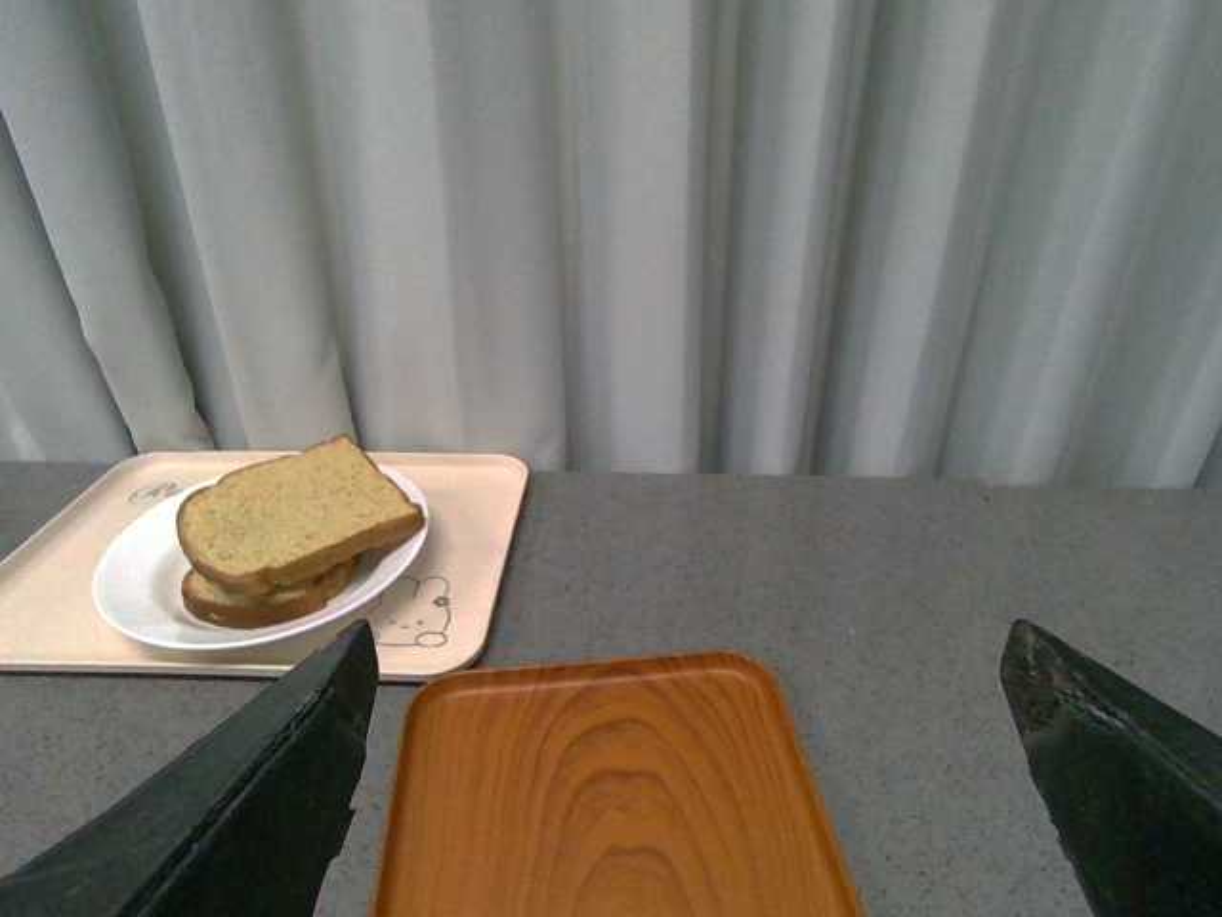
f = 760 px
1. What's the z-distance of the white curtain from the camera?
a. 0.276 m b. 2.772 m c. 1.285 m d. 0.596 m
d
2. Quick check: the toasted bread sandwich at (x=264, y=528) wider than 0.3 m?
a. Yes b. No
b
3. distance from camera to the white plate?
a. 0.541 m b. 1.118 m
a
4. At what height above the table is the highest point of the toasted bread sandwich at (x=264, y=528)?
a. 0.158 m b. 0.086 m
b
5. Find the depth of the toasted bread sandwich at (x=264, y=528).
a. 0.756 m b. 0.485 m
b
